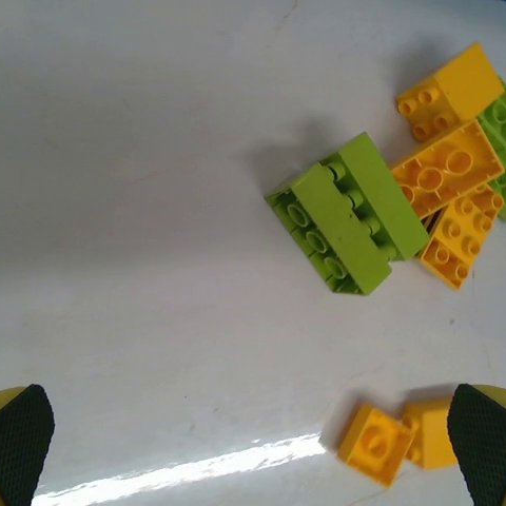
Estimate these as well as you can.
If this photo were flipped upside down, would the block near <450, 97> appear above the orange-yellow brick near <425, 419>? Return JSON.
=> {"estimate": "no"}
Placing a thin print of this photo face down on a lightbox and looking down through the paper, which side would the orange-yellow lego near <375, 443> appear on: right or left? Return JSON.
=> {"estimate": "left"}
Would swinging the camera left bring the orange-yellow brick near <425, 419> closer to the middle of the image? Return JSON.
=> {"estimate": "no"}
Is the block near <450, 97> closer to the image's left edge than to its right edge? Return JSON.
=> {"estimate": "no"}
